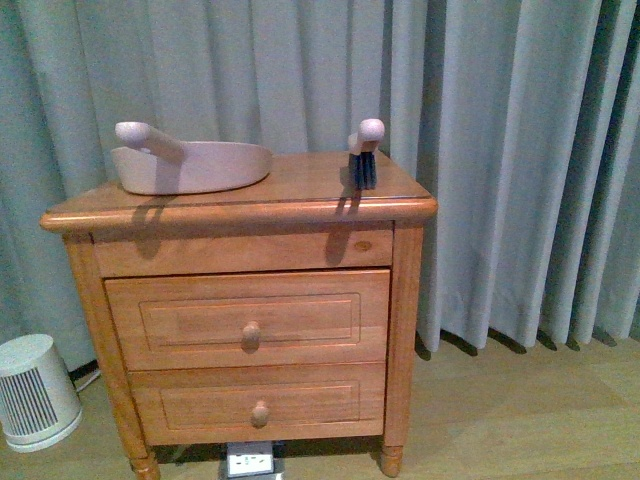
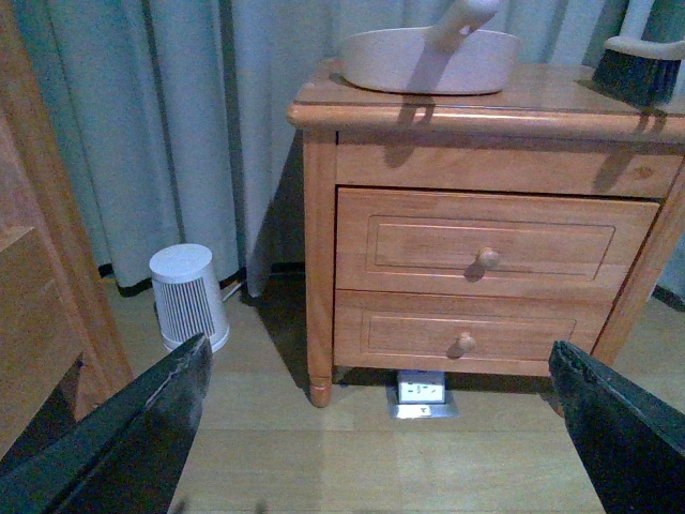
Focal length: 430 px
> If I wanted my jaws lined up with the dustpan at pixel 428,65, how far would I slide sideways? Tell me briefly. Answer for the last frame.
Should be 8 cm right.
